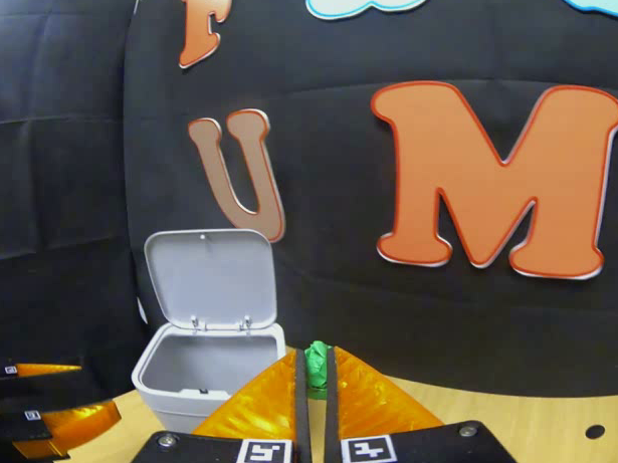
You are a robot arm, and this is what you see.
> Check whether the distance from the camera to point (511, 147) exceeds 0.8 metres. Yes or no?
No
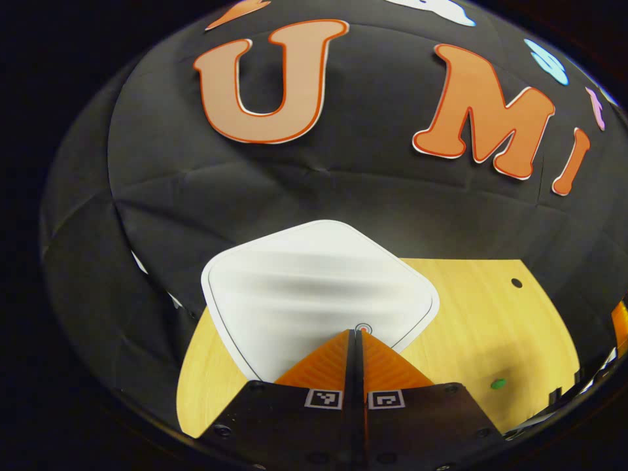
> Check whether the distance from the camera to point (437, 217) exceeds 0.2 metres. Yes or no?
Yes
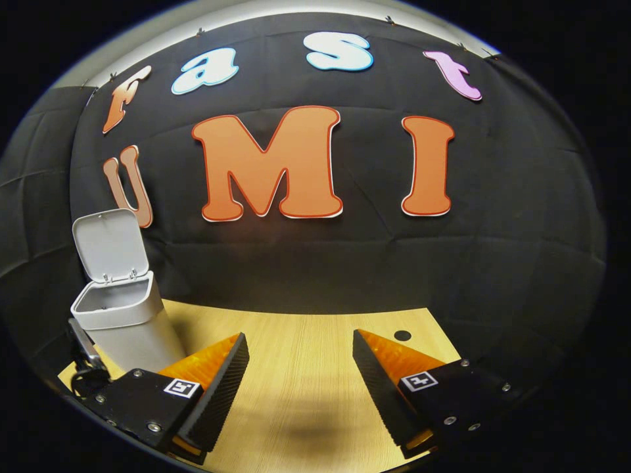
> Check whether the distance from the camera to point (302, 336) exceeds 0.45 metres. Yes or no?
Yes
